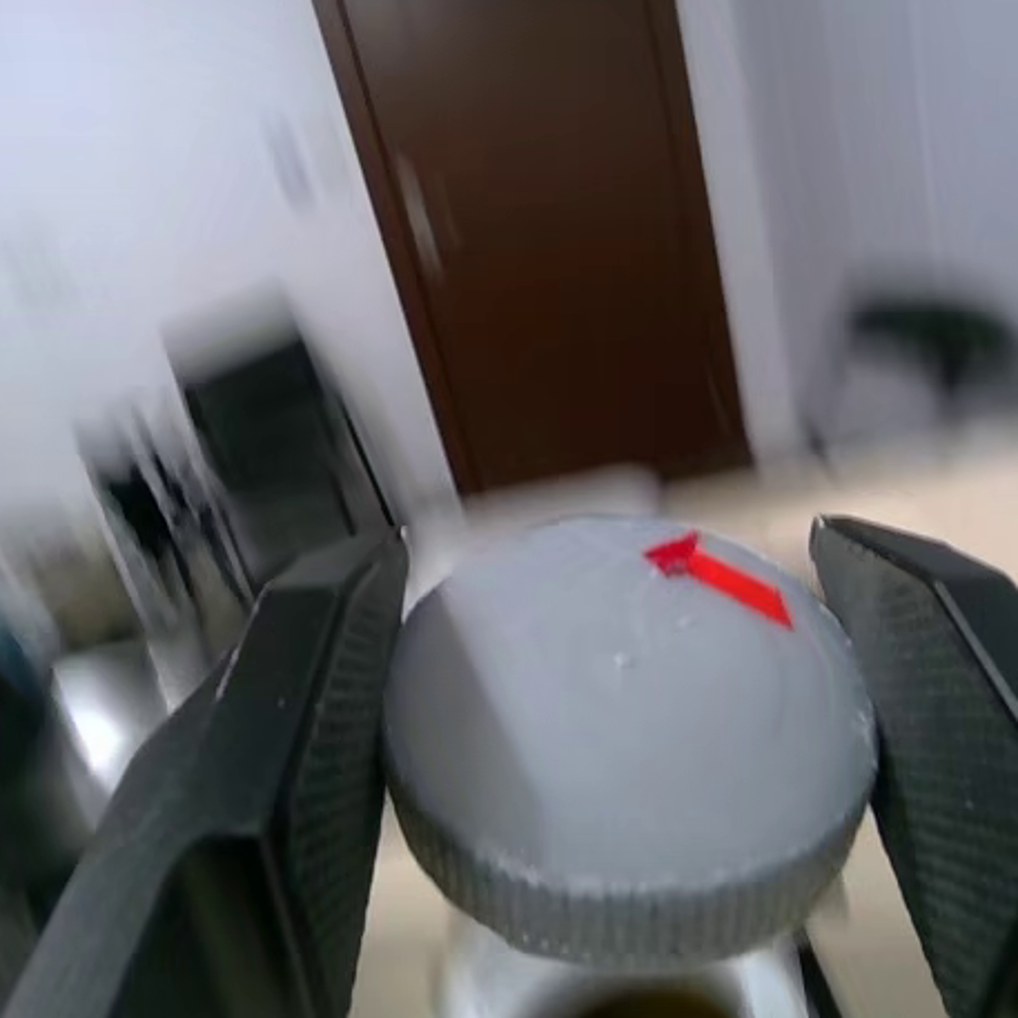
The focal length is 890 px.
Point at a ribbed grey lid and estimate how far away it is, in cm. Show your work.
Position in the image: (631, 762)
Edge pixels: (386, 742), (872, 742)
Apparent size = 872 − 386 = 486 px
Physical size ≈ 4.3 cm
Distance from the camera = focal length × physical size ÷ apparent size = 890 × 4.3 ÷ 486 = 7.9 cm
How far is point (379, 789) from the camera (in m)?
0.081
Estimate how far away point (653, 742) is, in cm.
7.4
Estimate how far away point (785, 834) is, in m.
0.071
